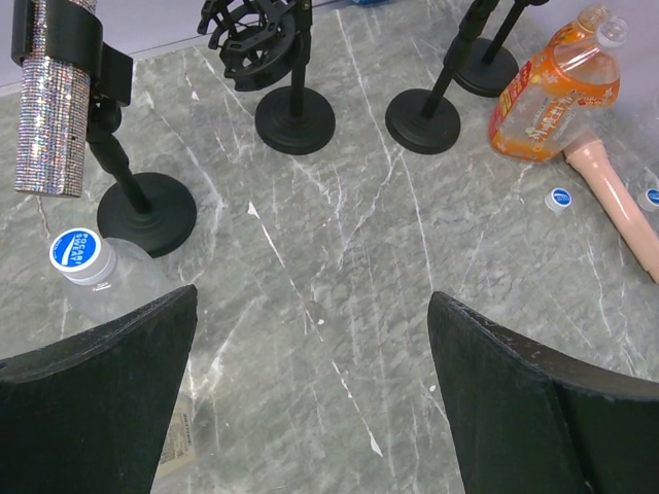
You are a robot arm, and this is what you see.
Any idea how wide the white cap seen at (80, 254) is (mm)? approximately 36 millimetres
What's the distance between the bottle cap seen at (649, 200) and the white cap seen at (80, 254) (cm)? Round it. approximately 69 centimetres
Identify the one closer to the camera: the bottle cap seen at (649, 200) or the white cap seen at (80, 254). the white cap
